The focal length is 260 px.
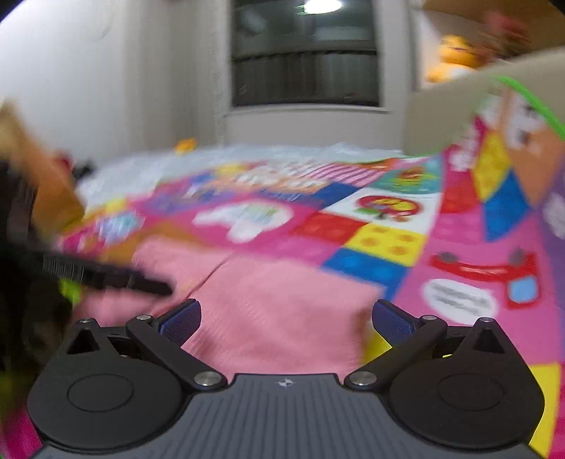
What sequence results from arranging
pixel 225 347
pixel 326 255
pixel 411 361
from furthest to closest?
pixel 326 255
pixel 225 347
pixel 411 361

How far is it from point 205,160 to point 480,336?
3.622 feet

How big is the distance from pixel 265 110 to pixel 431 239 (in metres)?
2.16

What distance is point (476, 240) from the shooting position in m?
0.31

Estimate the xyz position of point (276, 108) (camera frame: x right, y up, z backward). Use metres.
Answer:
(-0.077, 1.155, -2.100)

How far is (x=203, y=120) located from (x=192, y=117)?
12.6 centimetres

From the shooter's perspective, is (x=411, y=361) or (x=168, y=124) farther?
(x=168, y=124)

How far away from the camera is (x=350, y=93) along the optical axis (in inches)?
78.44

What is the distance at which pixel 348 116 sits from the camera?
6.485 feet

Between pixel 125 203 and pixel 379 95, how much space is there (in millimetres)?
2083

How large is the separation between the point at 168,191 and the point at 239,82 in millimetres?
2085

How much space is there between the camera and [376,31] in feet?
5.09

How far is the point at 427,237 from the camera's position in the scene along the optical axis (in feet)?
1.15

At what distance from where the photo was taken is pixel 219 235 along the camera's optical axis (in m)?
0.38

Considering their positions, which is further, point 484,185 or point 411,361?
point 484,185

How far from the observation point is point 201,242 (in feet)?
1.20

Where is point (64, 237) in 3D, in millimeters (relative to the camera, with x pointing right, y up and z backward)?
(-449, 5, -396)

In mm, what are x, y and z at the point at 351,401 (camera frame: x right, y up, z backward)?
(15, -36, -49)

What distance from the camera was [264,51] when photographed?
1.95 metres

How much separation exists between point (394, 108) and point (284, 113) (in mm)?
938

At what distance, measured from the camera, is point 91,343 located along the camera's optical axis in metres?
0.07

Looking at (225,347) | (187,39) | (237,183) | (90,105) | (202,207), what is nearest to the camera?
(225,347)

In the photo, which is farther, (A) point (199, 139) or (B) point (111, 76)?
(A) point (199, 139)
